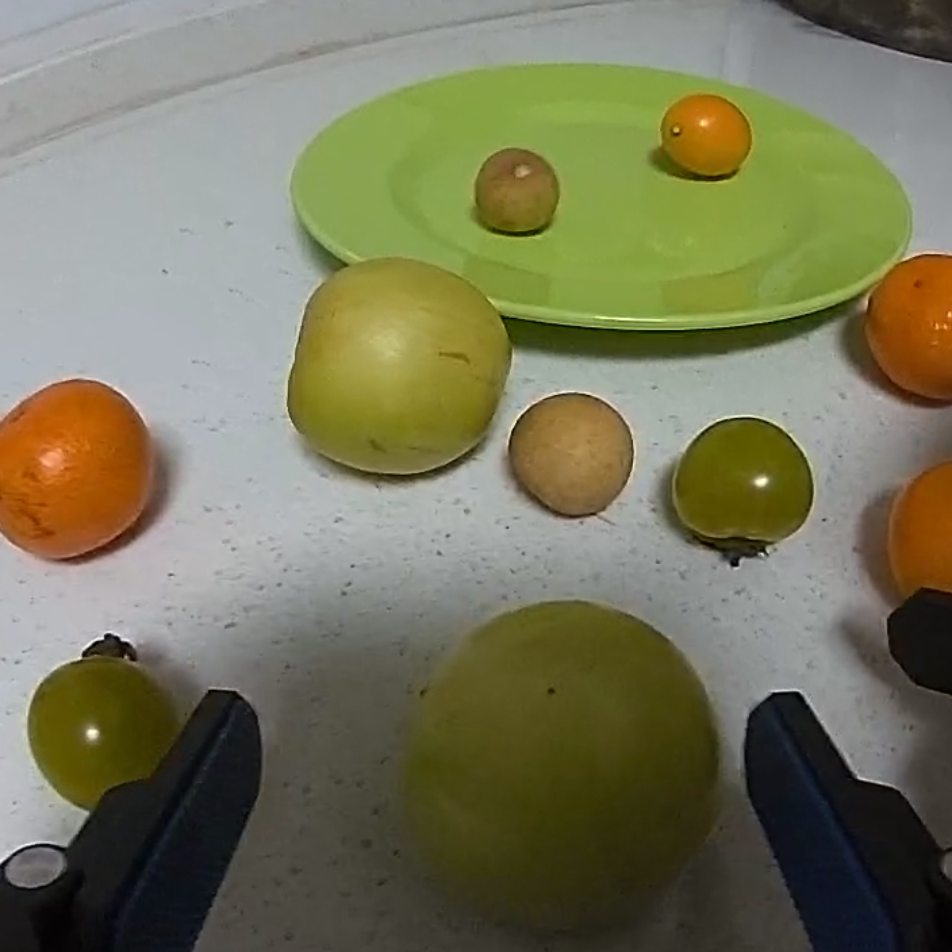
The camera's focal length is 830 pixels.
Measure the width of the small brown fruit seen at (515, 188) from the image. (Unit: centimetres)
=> 2.8 cm
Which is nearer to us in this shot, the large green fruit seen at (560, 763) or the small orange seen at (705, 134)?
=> the large green fruit
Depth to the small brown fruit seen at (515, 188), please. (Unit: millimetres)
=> 251 mm
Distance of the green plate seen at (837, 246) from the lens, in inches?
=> 9.6 in
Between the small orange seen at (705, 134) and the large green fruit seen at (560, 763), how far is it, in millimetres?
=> 250 mm
